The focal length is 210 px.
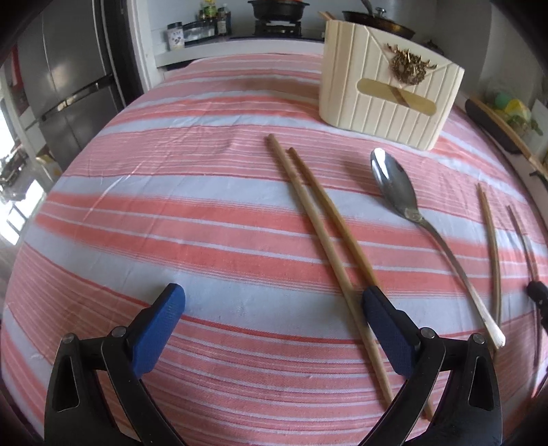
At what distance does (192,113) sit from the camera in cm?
22.9

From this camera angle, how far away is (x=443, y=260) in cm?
11.8

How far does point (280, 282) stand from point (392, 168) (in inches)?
4.92

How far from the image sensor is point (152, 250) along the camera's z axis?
123 mm

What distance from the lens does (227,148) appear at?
0.183 m

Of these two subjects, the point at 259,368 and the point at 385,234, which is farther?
the point at 385,234

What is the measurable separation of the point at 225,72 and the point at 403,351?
0.491 m

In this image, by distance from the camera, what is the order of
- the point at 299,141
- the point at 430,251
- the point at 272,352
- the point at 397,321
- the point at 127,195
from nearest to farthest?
the point at 397,321, the point at 272,352, the point at 430,251, the point at 127,195, the point at 299,141

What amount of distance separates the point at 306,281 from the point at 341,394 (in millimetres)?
67

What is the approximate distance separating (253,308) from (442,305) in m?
0.124

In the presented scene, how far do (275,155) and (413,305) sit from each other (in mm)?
157

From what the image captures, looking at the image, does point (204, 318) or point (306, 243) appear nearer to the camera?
point (204, 318)

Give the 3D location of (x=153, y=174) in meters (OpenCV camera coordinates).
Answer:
(-0.106, -0.047, 0.165)

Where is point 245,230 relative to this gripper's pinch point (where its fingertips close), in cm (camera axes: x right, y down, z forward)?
(-1.7, -3.3, 0.3)

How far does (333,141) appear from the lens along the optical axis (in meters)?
0.192

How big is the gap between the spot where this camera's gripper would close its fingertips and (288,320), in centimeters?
3.2

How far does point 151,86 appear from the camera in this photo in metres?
0.511

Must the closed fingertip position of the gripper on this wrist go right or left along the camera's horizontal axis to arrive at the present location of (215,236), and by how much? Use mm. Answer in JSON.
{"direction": "left", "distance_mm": 35}

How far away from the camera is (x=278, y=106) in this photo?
9.25 inches

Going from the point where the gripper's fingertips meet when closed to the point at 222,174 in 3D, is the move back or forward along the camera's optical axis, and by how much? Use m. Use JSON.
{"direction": "forward", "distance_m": 0.032}

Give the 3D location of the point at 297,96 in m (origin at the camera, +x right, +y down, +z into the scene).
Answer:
(0.035, -0.183, 0.256)

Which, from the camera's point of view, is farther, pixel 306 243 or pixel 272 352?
pixel 306 243

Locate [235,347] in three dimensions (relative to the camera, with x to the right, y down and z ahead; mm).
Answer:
(-19, 60, 93)

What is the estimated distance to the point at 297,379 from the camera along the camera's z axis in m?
0.084

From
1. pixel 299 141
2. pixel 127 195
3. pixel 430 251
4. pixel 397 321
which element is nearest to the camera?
pixel 397 321

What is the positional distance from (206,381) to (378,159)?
0.188m

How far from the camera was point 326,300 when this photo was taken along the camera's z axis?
108 millimetres
